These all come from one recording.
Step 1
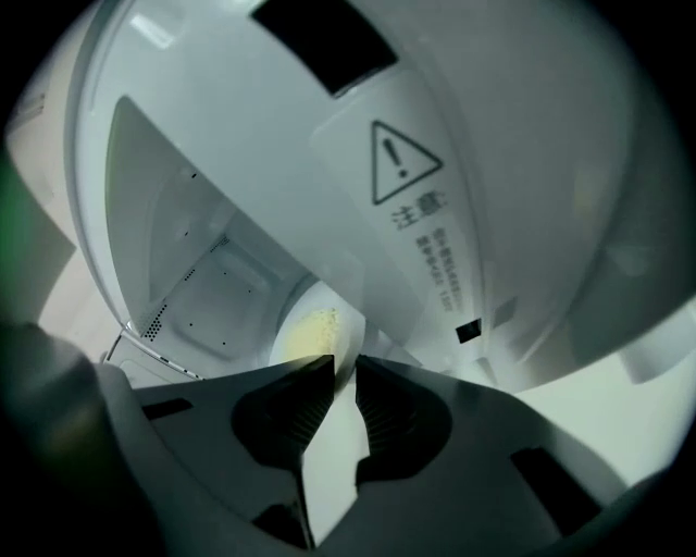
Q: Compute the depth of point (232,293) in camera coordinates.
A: 30.5cm
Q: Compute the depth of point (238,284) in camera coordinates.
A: 32.5cm
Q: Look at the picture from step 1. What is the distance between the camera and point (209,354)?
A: 21.5cm
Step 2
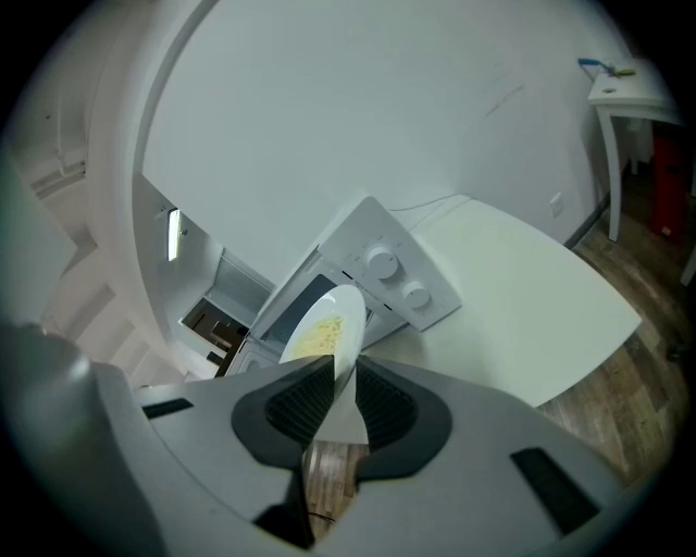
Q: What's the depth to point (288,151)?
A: 47.9cm
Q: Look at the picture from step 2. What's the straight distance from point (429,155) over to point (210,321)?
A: 516.4cm
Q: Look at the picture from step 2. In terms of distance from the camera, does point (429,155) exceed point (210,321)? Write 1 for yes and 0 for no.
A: 0
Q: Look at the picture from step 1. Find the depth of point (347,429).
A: 14.8cm
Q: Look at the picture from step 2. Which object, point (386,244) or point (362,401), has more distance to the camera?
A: Point (386,244)
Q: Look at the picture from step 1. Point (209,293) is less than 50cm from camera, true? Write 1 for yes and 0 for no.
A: 1
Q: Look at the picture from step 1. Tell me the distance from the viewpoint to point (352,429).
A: 14.5cm
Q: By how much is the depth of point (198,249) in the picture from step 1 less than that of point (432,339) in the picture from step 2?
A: 5.8cm
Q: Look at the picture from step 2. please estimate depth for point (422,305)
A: 24.6cm
